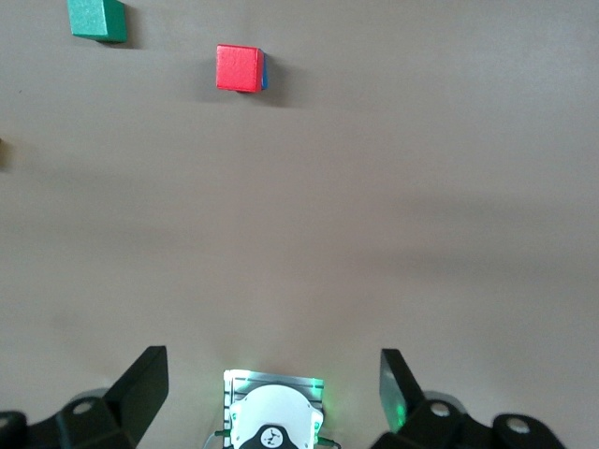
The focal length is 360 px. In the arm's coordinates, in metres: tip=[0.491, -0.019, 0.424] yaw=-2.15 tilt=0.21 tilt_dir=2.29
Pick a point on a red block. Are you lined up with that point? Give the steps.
Red block: at (239, 67)
Spot straight below the gripper: (307, 178)
Error right in the picture ≈ -0.079 m
Error up in the picture ≈ 0.153 m
Picture right, in the arm's axes = (cos(yaw), sin(yaw)) = (cos(-2.15), sin(-2.15)) = (-0.547, -0.837)
Picture up, in the arm's axes = (-sin(yaw), cos(yaw)) = (0.837, -0.547)
Move = error right * picture right + error up * picture up = -0.079 * (-0.547, -0.837) + 0.153 * (0.837, -0.547) = (0.171, -0.018) m
Target = tip + move = (0.491, -0.019) + (0.171, -0.018) = (0.662, -0.037) m
Distance to move = sqrt(0.171^2 + (-0.018)^2) = 0.172 m
Lined up (within 0.02 m)? 0.172 >= 0.02, so no
